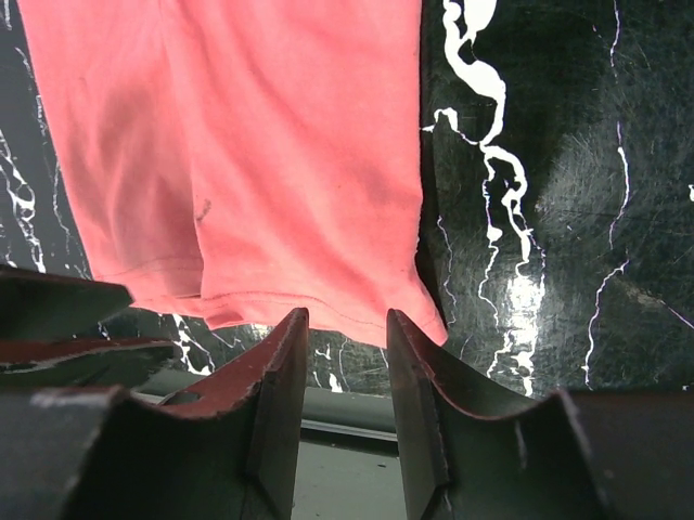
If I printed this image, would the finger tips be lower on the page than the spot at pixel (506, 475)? no
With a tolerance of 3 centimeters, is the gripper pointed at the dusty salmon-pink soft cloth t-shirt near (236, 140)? no
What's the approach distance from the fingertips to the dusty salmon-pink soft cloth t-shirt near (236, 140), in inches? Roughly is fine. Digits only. 4
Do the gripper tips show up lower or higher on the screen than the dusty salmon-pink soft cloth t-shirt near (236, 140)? lower
